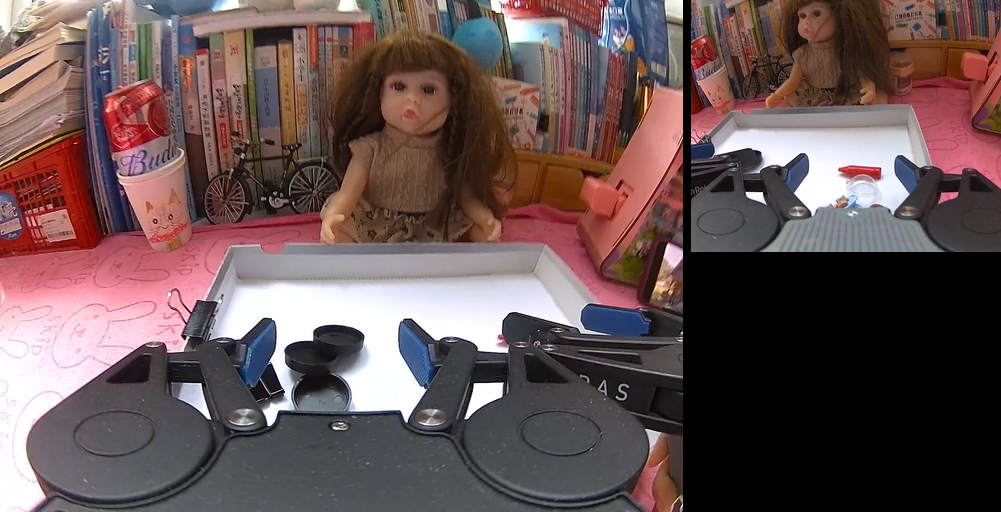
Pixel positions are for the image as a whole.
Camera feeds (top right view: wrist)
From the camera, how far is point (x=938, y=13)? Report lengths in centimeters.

30.3 centimeters.

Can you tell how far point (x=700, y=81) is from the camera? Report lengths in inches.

12.1 inches.

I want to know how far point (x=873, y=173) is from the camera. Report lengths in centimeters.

19.3 centimeters.

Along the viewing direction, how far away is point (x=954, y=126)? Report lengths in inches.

9.8 inches.

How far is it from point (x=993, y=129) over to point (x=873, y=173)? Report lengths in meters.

0.187 meters.

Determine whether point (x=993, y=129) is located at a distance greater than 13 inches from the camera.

No.

